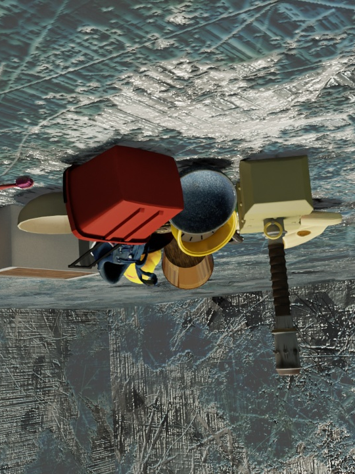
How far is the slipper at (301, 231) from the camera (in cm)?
123.6
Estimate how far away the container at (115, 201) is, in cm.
90.0
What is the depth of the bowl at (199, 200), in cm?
95.1
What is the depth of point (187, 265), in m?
1.381
